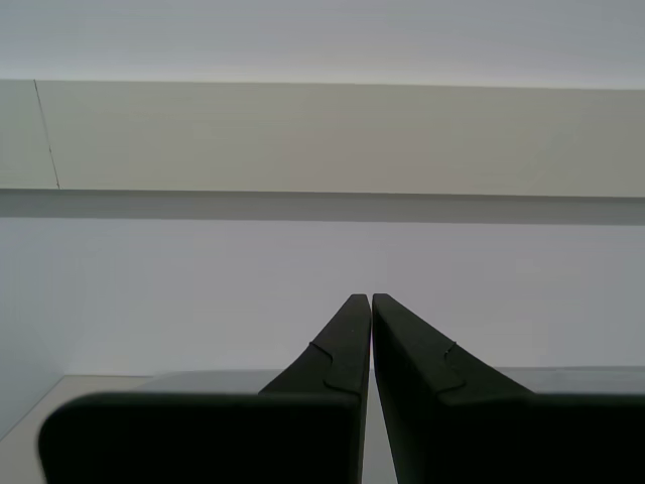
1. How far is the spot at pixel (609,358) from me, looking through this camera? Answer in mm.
Approximately 599 millimetres
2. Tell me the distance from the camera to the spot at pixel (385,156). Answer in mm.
Approximately 451 millimetres
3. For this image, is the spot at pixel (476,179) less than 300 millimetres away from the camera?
No
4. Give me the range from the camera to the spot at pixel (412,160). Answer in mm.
Approximately 452 millimetres
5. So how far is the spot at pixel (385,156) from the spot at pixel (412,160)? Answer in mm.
Approximately 32 millimetres
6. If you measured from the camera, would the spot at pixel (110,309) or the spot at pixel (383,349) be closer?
The spot at pixel (383,349)
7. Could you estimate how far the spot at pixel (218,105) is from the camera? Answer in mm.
Approximately 430 millimetres
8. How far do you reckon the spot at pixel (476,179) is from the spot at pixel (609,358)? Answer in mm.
Approximately 382 millimetres
